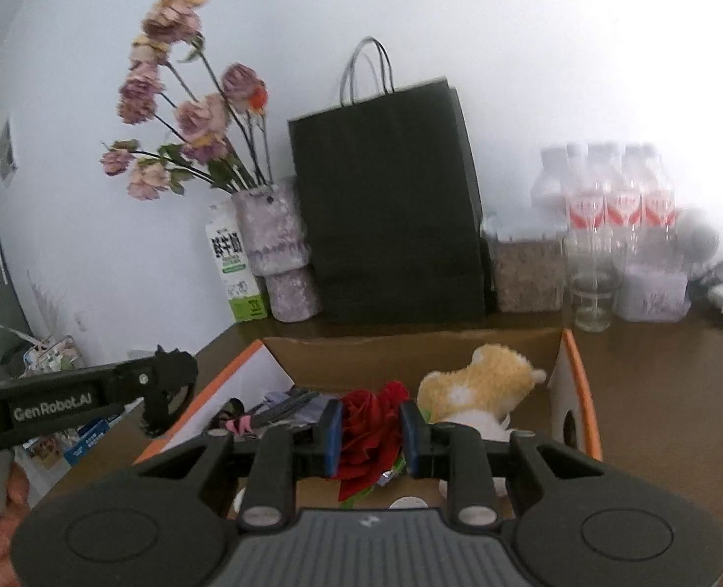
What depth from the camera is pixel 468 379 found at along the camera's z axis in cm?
27.5

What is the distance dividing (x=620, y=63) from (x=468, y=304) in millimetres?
457

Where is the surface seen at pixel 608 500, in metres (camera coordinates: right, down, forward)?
(0.046, 0.037, 0.048)

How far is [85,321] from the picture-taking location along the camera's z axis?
1240 millimetres

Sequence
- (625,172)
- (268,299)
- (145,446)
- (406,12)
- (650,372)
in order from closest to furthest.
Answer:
1. (650,372)
2. (145,446)
3. (625,172)
4. (406,12)
5. (268,299)

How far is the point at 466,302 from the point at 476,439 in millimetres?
427

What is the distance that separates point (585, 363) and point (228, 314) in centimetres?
77.3

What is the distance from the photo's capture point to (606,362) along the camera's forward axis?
0.334m

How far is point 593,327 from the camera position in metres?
0.398

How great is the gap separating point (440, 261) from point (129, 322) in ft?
3.573

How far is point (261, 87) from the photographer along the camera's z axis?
1.277 feet

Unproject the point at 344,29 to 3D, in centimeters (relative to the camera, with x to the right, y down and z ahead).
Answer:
(-3.1, -44.7, 49.9)

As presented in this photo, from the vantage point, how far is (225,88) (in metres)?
0.422

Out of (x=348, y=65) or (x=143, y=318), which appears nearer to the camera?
(x=348, y=65)

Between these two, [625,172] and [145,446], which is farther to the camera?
[625,172]

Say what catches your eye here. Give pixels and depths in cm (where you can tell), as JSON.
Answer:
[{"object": "glass", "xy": [593, 291]}, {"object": "yellow-and-white plush toy", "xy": [480, 387], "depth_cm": 26.8}, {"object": "pink band", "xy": [240, 424]}, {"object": "grain jar", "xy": [525, 275], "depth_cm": 45.7}]

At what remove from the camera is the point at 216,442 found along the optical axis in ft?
0.270

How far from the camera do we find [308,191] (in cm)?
53.2
